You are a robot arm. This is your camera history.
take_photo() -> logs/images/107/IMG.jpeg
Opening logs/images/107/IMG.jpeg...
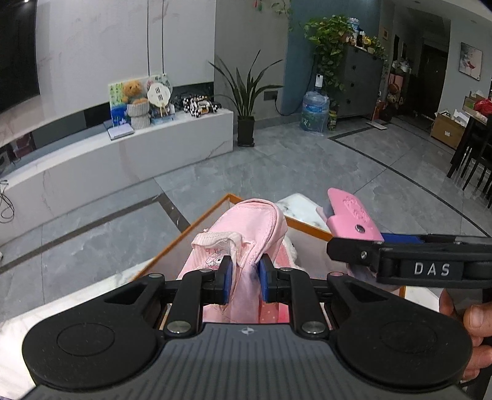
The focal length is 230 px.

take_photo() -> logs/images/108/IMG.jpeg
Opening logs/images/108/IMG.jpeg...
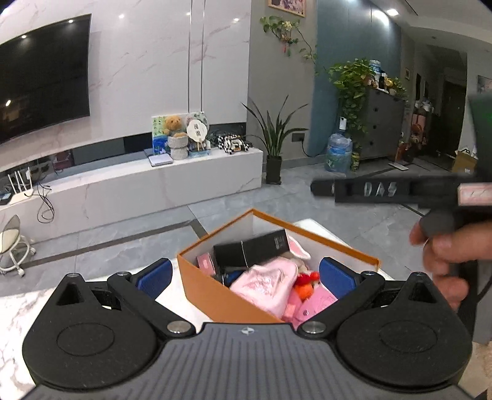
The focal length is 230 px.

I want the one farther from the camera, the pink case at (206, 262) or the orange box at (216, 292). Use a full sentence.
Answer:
Ranking the pink case at (206, 262) and the orange box at (216, 292) by depth, the farther comes out as the pink case.
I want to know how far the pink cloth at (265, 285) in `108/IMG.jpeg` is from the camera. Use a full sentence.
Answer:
The camera sees the pink cloth at (265, 285) in `108/IMG.jpeg` at a depth of 0.339m.
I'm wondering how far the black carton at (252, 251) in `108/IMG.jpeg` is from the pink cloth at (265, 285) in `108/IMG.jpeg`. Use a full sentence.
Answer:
Between the pink cloth at (265, 285) in `108/IMG.jpeg` and the black carton at (252, 251) in `108/IMG.jpeg`, the distance is 0.059m.
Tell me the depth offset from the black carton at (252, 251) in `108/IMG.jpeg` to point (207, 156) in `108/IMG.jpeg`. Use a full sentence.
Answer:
Point (207, 156) in `108/IMG.jpeg` is more remote from the camera than the black carton at (252, 251) in `108/IMG.jpeg` by 1.213m.
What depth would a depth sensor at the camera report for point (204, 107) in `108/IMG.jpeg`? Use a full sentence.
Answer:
The camera sees point (204, 107) in `108/IMG.jpeg` at a depth of 1.601m.
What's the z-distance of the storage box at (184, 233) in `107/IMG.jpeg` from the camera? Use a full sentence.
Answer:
The range from the camera to the storage box at (184, 233) in `107/IMG.jpeg` is 0.291m.
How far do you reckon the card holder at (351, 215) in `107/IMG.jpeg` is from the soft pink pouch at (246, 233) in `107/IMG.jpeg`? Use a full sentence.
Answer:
A straight line from the card holder at (351, 215) in `107/IMG.jpeg` to the soft pink pouch at (246, 233) in `107/IMG.jpeg` would be 0.091m long.
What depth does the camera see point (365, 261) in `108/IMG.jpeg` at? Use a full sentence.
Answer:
The depth of point (365, 261) in `108/IMG.jpeg` is 0.379m.
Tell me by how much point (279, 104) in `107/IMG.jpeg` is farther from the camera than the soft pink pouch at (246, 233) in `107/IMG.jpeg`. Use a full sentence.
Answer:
The additional distance from the camera to point (279, 104) in `107/IMG.jpeg`, beyond the soft pink pouch at (246, 233) in `107/IMG.jpeg`, is 1.942m.
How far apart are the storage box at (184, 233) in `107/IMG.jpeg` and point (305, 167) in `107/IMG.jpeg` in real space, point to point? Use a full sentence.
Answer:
Measured in 3D, the distance from the storage box at (184, 233) in `107/IMG.jpeg` to point (305, 167) in `107/IMG.jpeg` is 1.375m.
